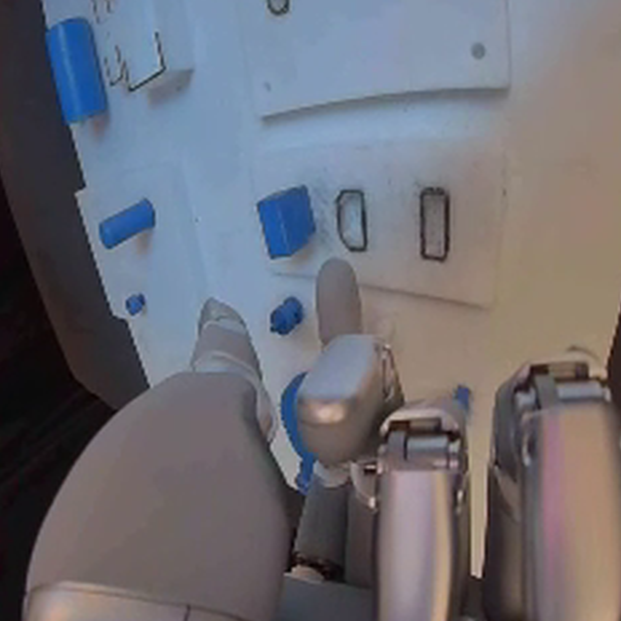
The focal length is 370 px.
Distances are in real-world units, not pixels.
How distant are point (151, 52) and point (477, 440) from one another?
0.779 ft

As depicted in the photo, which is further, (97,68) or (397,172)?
(97,68)

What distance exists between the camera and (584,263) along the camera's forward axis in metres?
0.12

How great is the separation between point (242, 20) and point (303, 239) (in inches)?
3.55

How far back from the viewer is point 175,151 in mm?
213

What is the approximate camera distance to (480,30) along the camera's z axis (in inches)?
4.27

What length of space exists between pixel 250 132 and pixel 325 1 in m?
0.07

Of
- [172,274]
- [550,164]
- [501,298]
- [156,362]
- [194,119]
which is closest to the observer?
[550,164]

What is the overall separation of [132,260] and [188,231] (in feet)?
0.24

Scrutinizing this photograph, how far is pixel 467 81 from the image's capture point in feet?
0.39

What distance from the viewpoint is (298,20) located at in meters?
0.14

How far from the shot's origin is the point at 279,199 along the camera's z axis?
0.15 meters

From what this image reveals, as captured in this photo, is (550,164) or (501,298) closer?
(550,164)

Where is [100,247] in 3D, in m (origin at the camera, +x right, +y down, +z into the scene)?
(-0.184, -0.049, 0.290)

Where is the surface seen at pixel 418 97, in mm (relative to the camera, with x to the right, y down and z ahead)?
(43, -67, 133)

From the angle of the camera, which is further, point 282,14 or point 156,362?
point 156,362

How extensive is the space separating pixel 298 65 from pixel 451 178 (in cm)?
7.5

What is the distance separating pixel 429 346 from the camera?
0.557 ft

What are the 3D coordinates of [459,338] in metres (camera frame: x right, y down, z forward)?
(0.068, 0.009, 0.160)

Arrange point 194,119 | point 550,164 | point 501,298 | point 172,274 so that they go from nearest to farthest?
1. point 550,164
2. point 501,298
3. point 194,119
4. point 172,274

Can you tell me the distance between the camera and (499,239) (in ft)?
0.44

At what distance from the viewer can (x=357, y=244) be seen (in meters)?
0.17
